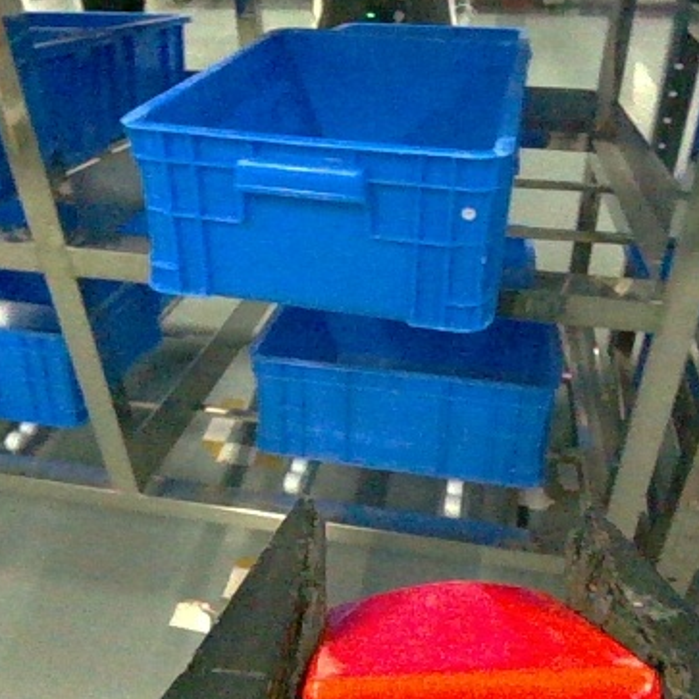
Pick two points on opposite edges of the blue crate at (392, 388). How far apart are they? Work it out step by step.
Physical span: about 40.2 cm
Opposite edges: (256, 373), (552, 407)
Apparent span = sqrt((552 - 256)^2 + (407 - 373)^2) = 298 px
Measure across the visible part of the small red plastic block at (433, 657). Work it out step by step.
Physical span: about 3.0 cm
Opposite edges: (314, 657), (634, 657)
Apparent span = 634 - 314 = 320 px
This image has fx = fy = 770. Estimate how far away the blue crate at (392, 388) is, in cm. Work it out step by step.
Depth = focal length * physical span / apparent span = 770 * 40.2 / 298 = 103.9 cm
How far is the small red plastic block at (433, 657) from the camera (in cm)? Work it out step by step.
Depth = focal length * physical span / apparent span = 770 * 3.0 / 320 = 7.2 cm
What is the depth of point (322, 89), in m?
1.016
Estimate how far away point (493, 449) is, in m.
1.057
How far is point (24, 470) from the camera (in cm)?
111.4
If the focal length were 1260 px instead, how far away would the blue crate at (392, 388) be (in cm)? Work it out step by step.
Depth = focal length * physical span / apparent span = 1260 * 40.2 / 298 = 170.0 cm
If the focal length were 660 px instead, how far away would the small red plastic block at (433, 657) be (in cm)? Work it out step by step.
Depth = focal length * physical span / apparent span = 660 * 3.0 / 320 = 6.2 cm
